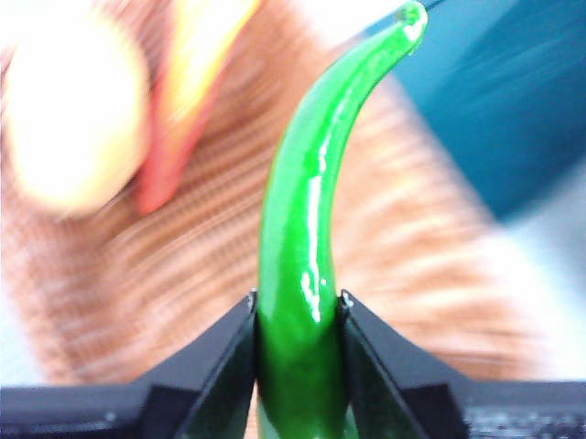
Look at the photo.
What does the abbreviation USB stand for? Universal Serial Bus
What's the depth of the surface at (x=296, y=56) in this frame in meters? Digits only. 0.246
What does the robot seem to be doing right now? It seems to be holding a long green pepper in its gripper.
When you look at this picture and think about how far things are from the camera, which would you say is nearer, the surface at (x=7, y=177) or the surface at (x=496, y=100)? surface at (x=7, y=177)
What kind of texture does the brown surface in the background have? A woven, ridged texture
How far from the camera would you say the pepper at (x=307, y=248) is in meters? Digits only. 0.102
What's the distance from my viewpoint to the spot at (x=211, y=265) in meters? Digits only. 0.255
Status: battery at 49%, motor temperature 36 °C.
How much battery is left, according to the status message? 49%
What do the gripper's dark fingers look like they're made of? Black plastic or rubber
